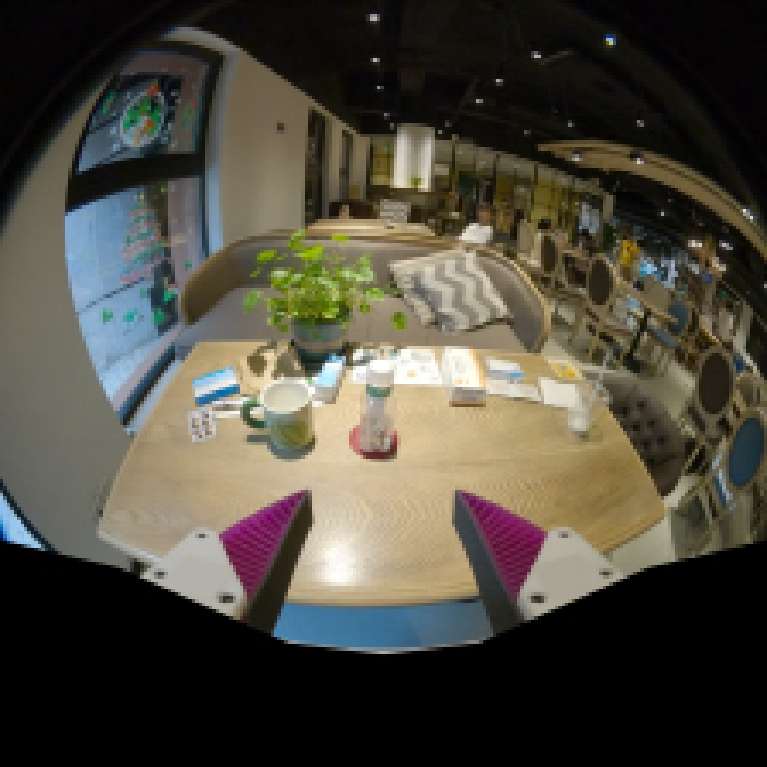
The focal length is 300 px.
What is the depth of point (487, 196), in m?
5.045
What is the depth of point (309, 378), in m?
0.654
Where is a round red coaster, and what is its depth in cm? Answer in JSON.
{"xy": [388, 453], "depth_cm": 51.3}
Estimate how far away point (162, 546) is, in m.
0.304
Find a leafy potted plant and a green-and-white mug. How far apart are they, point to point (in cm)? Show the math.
Leafy potted plant: pixel (316, 296), depth ≈ 58.4 cm
Green-and-white mug: pixel (285, 412), depth ≈ 43.6 cm
Difference across the image ≈ 22.2 cm
Depth difference = 58.4 - 43.6 = 14.8 cm
Distance = √(difference across the image² + depth difference²) = √(22.2² + 14.8²) = 26.7 cm
